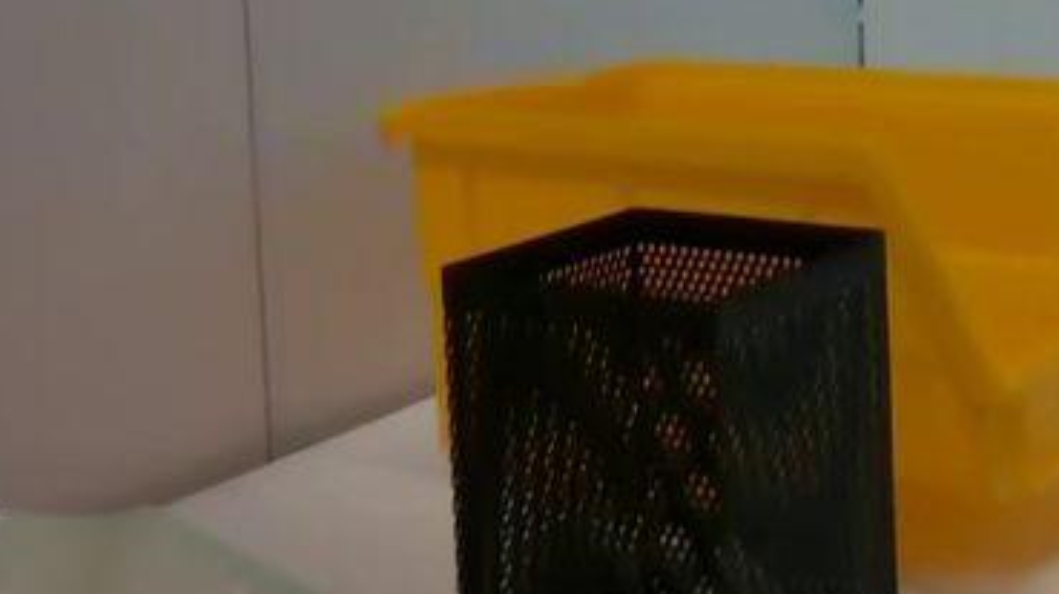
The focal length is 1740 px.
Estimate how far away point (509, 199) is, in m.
0.530
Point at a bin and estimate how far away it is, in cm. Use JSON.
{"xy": [1000, 210], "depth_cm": 57.7}
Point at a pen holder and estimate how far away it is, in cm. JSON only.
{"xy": [667, 486], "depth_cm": 34.6}
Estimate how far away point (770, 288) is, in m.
0.351
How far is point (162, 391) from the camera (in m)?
0.561
